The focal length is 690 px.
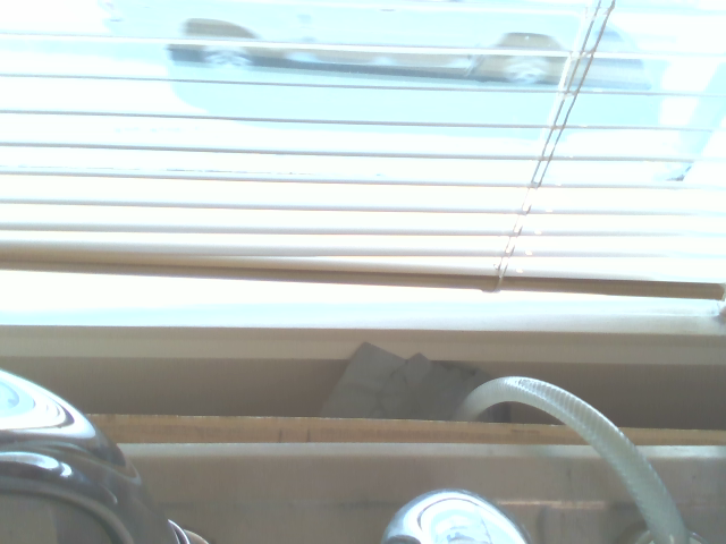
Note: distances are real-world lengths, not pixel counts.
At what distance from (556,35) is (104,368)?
1.205ft

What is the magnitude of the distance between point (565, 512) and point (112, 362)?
0.325 m

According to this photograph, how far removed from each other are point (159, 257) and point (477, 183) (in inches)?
8.36

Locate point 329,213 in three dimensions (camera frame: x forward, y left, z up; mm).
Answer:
(430, 22, 33)

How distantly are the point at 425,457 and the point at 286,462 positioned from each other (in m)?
0.064

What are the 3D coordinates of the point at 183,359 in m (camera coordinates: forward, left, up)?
(0.490, 0.129, -0.067)

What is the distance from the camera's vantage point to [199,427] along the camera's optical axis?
1.130 feet

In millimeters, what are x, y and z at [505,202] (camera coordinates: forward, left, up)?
(428, -87, 39)

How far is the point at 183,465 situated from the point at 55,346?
0.221 metres

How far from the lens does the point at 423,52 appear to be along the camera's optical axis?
1.070 ft

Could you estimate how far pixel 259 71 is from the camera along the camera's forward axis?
0.346m

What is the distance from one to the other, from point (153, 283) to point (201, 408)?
0.098 meters

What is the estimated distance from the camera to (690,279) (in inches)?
18.57

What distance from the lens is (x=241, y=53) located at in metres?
0.336

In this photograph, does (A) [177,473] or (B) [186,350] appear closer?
(A) [177,473]

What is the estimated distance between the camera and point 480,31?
32.5 cm

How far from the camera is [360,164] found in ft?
1.305

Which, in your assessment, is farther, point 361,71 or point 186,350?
point 186,350

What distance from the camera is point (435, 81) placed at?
0.349m

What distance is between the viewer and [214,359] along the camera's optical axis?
1.611 feet

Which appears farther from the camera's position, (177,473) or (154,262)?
(154,262)
